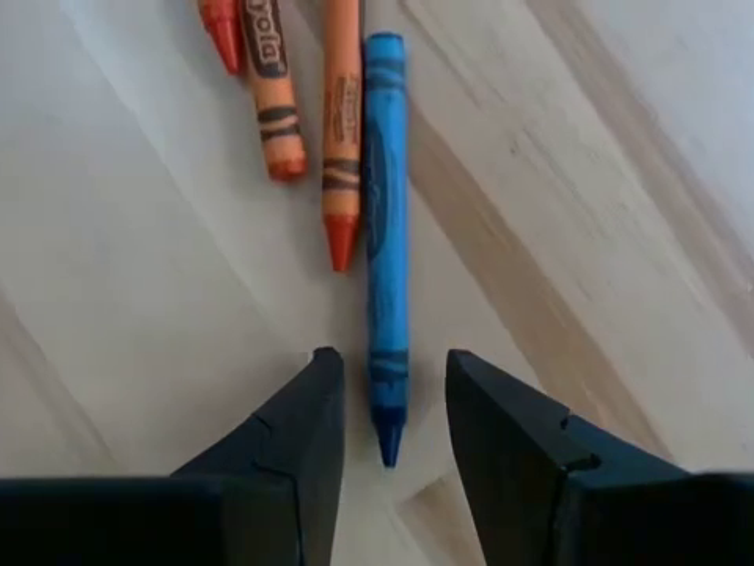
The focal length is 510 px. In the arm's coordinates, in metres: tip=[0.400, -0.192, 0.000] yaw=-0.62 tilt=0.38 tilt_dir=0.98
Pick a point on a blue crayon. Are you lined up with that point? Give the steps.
Blue crayon: pixel (380, 236)
Spot straight below the gripper: (404, 369)
Offset right in the picture ≈ -0.005 m
Offset up in the picture ≈ 0.028 m
Picture right, in the arm's axes = (cos(yaw), sin(yaw)) = (cos(-0.62), sin(-0.62)) = (0.814, -0.581)
Picture up, in the arm's axes = (-sin(yaw), cos(yaw)) = (0.581, 0.814)
Move = offset right × picture right + offset up × picture up = -0.005 × (0.814, -0.581) + 0.028 × (0.581, 0.814) = (0.012, 0.026) m
New position = tip + move = (0.400, -0.192) + (0.012, 0.026) = (0.412, -0.166) m
Length of the move = √(0.012² + 0.026²) = 0.029 m
Lined up (within 0.02 m)? 0.029 ≥ 0.02, so no
